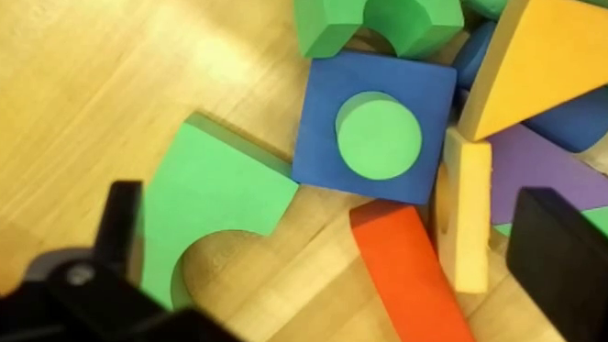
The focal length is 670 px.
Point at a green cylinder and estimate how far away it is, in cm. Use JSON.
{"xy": [380, 136], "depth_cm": 31.6}
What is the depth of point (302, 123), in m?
0.369
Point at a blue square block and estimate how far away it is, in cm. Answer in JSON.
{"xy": [322, 110], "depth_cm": 36.5}
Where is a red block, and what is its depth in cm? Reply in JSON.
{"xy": [416, 289], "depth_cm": 37.6}
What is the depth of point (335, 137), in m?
0.366
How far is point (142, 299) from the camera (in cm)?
10.7
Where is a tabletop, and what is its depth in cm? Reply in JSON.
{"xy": [14, 107], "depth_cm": 43.3}
